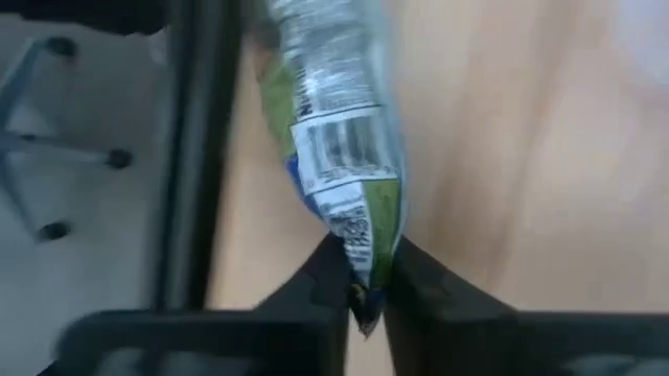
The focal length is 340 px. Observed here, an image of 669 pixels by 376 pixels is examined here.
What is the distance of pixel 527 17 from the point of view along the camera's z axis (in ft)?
0.305

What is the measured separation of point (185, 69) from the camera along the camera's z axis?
0.116m

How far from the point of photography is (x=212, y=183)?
0.389 ft

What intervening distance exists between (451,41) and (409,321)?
0.077 meters

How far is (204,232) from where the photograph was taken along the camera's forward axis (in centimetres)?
12.1

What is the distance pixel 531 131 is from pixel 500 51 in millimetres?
24

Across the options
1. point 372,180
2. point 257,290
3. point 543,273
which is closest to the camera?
point 372,180

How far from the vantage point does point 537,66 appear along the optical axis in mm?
94

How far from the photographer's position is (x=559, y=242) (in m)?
0.097

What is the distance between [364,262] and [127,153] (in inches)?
35.54

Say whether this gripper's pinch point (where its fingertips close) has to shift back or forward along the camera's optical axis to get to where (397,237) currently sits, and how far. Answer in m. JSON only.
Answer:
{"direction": "back", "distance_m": 0.027}

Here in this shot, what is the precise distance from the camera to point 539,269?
0.325ft

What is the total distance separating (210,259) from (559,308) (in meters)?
0.113

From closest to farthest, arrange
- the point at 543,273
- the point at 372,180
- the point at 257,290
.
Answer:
1. the point at 372,180
2. the point at 543,273
3. the point at 257,290

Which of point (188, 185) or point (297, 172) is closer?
point (297, 172)

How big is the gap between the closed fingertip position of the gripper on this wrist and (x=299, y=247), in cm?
2.2

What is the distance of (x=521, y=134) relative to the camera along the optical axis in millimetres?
96

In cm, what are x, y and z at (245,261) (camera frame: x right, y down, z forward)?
(-3.1, 2.7, 12.0)

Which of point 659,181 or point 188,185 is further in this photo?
point 188,185

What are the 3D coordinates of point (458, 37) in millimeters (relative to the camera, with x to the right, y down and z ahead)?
(36, -42, 96)

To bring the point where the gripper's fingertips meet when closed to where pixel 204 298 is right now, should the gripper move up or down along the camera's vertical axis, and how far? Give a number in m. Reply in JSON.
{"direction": "down", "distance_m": 0.023}

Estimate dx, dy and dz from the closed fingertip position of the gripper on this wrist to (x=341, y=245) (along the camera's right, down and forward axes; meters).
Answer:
(-0.008, -0.004, -0.024)

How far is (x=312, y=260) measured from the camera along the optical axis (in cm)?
7.8

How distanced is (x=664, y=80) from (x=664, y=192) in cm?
2.9

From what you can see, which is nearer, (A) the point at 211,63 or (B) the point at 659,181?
(B) the point at 659,181

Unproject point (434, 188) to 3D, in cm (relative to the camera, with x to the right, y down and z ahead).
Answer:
(3.1, 0.1, 10.2)
